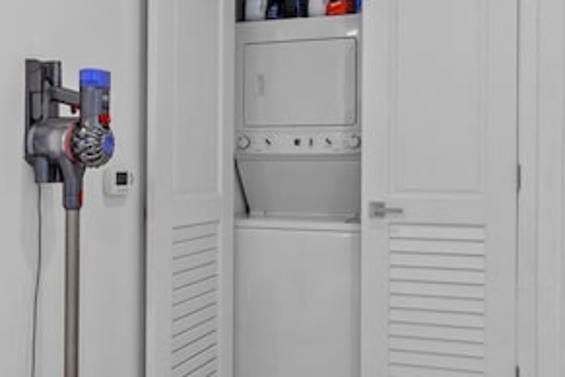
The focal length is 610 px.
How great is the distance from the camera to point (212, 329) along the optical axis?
2445 millimetres

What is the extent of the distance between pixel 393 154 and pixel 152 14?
3.52 ft

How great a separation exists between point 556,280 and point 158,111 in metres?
1.56

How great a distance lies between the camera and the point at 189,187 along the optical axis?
88.2 inches

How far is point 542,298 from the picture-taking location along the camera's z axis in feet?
7.53

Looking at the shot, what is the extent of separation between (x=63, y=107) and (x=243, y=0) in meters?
1.65

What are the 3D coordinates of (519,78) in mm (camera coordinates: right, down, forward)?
(880, -409, 2302)

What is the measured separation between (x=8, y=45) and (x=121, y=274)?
84 cm

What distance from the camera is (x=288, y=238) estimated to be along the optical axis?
107 inches

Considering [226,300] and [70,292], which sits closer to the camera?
[70,292]

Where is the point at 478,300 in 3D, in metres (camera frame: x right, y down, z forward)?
(0.75, 0.43, 2.37)

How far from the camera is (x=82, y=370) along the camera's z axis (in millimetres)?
1782

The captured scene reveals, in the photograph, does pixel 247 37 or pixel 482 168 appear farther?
pixel 247 37

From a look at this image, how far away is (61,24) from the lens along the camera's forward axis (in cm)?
167

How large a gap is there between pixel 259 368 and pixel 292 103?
1.20m

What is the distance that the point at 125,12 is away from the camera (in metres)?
2.01

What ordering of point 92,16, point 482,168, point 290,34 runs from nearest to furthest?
point 92,16
point 482,168
point 290,34

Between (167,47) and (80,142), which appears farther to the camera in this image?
(167,47)

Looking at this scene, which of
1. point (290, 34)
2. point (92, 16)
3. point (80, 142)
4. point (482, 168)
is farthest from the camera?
point (290, 34)

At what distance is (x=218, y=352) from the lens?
2479 millimetres

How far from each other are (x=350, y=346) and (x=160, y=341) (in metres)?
0.91

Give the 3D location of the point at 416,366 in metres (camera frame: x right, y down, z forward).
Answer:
(0.53, 0.71, 2.45)

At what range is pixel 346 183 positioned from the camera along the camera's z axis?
2.84m
